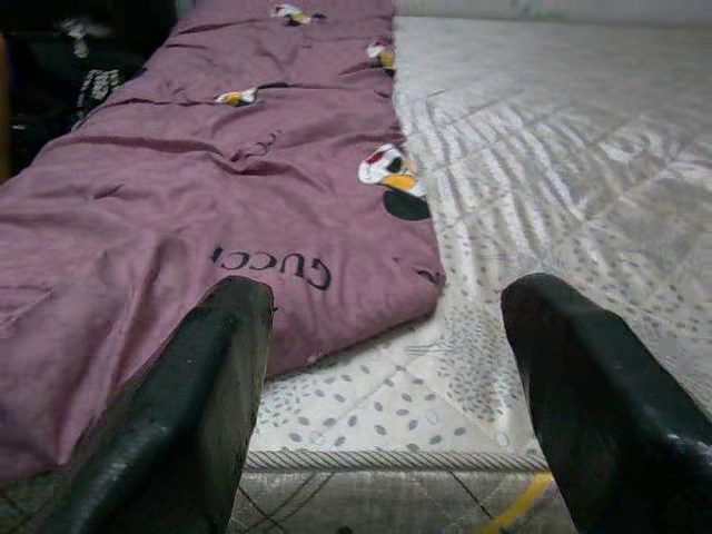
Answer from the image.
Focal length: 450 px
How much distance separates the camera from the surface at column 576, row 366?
7.0 centimeters

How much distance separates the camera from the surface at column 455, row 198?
52.2 centimeters

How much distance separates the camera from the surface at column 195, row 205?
45.2 centimeters

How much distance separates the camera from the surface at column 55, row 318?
25.2 centimeters

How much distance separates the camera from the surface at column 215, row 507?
6.8 centimeters

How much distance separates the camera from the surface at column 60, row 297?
25.9 centimeters

